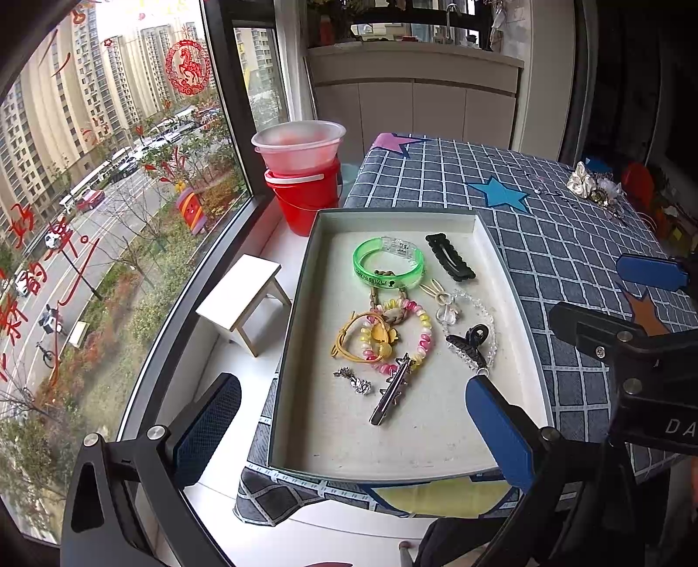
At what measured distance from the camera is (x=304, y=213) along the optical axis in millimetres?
1121

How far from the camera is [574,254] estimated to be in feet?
0.965

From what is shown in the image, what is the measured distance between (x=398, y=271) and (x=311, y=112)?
135.1 centimetres

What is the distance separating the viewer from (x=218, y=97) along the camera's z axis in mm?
783

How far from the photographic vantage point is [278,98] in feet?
3.833

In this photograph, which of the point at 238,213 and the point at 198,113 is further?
the point at 238,213

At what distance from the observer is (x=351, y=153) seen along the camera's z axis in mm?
1457

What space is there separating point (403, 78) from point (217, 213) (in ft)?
3.745

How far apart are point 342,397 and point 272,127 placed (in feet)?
4.076

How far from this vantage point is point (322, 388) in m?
0.217

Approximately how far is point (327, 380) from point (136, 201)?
0.789 meters

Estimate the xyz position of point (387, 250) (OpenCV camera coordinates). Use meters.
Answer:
(0.042, -0.056, 0.310)

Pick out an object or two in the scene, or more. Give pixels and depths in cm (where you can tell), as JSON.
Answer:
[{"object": "shallow grey cardboard tray", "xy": [306, 279], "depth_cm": 26.6}, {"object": "long clip", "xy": [393, 391], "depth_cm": 19.9}, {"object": "black scalloped hair clip", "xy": [450, 257], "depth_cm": 29.3}, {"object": "beads", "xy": [487, 316], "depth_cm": 24.5}, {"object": "green translucent bangle", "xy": [388, 262]}]

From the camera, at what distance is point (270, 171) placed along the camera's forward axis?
3.350 feet

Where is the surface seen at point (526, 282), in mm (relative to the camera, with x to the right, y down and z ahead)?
(208, -19, 273)

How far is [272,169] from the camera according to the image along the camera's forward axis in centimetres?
98.2

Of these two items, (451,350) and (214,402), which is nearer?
(214,402)

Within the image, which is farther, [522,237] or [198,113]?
[198,113]
